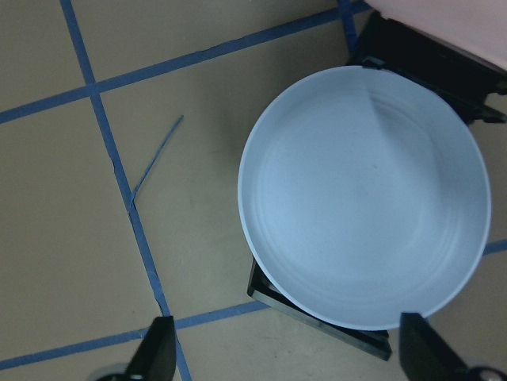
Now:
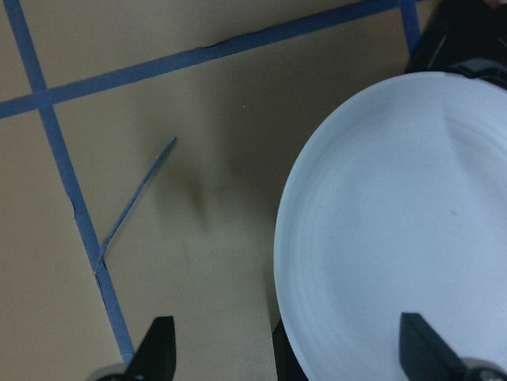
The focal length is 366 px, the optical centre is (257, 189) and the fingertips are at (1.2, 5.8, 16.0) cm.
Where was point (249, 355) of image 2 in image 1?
[237, 275]
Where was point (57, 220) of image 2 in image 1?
[102, 174]
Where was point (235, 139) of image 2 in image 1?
[224, 116]
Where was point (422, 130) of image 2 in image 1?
[353, 107]
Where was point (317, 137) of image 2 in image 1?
[271, 109]
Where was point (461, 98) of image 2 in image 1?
[379, 84]
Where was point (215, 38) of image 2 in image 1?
[209, 44]
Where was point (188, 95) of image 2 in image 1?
[190, 85]
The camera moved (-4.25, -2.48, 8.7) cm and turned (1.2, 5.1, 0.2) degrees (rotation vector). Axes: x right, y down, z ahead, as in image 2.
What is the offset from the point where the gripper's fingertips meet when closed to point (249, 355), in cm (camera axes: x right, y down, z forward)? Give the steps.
Same point in image 1: (237, 275)
Lens distortion: small
Without the rotation = (237, 275) rotated by (-1.2, -5.1, -0.2) degrees = (204, 284)
Disparity in y = 284 − 355 = -71 px
Pixels from centre = 284 − 189 = 95 px
Depth = (focal length × move down − pixels from centre × move ahead) ÷ disparity = (366 × (-2.48) − 95 × 8.7) ÷ (-71) = (-907.68 − 826.5) ÷ (-71) = -1734.18 ÷ (-71) = 24.4 cm
Right of the camera = (x − centre x) × depth ÷ focal length = (249 − 257) × 24.4 ÷ 366 = -0.5 cm
Down from the camera = (y − centre y) × depth ÷ focal length = (355 − 189) × 24.4 ÷ 366 = 11.1 cm
From the fingertips = (right, down, depth) − fingertips = (-0.5, 11.1, 24.4) − (1.2, 5.8, 16.0) = (-1.7, 5.3, 8.4) cm
Would closing now pinch that exact spot? no
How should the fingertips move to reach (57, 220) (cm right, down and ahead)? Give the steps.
Same point in image 1: (102, 174)
Lens distortion: small
Without the rotation = (102, 174) rotated by (-1.2, -5.1, -0.2) degrees = (62, 182)
Disparity in y = 182 − 220 = -38 px
Pixels from centre = 182 − 189 = -7 px
Depth = (focal length × move down − pixels from centre × move ahead) ÷ disparity = (366 × (-2.48) − (-7) × 8.7) ÷ (-38) = (-907.68 − (-60.9)) ÷ (-38) = -846.78 ÷ (-38) = 22.3 cm
Right of the camera = (x − centre x) × depth ÷ focal length = (57 − 257) × 22.3 ÷ 366 = -12.2 cm
Down from the camera = (y − centre y) × depth ÷ focal length = (220 − 189) × 22.3 ÷ 366 = 1.9 cm
From the fingertips = (right, down, depth) − fingertips = (-12.2, 1.9, 22.3) − (1.2, 5.8, 16.0) = (-13.4, -3.9, 6.3) cm
Would closing now pinch that exact spot? no
